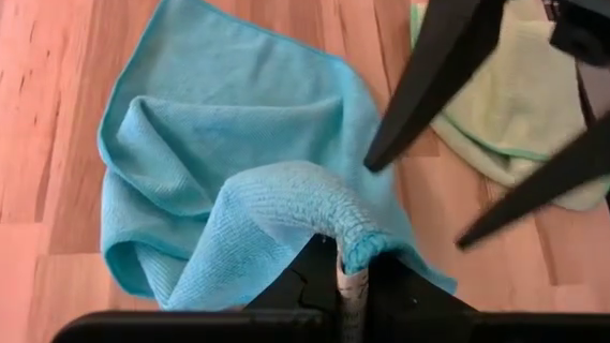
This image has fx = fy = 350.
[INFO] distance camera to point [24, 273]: 21.8 cm.
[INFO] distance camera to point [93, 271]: 22.7 cm.
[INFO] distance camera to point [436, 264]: 28.1 cm.
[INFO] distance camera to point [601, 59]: 12.5 cm.
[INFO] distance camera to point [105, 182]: 23.6 cm.
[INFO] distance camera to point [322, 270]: 7.3 cm.
